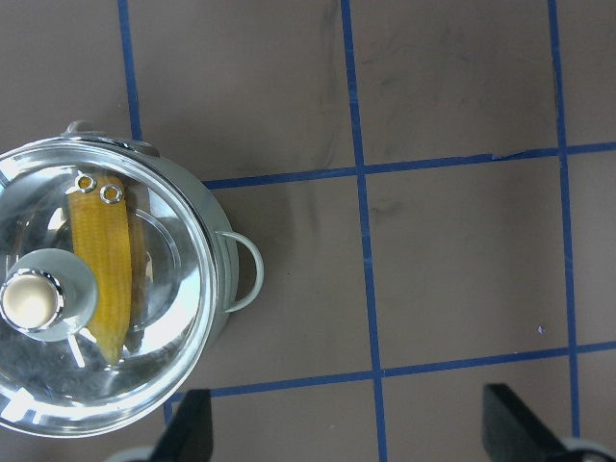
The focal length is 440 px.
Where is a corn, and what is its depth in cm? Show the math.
Pixel: (99, 223)
Edges: (93, 175), (115, 363)
Size in the image = sqrt((115 - 93)**2 + (363 - 175)**2) = 189 px
Physical size ~ 17.1 cm
Depth = focal length * physical size / size in the image = 440 * 17.1 / 189 = 39.8 cm
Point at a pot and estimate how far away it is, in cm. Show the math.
Pixel: (118, 247)
Edges: (131, 141), (131, 422)
Size in the image = 422 - 141 = 281 px
Physical size ~ 23.7 cm
Depth = focal length * physical size / size in the image = 440 * 23.7 / 281 = 37.1 cm
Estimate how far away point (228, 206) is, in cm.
49.9
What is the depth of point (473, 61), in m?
0.502
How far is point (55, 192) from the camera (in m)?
0.399
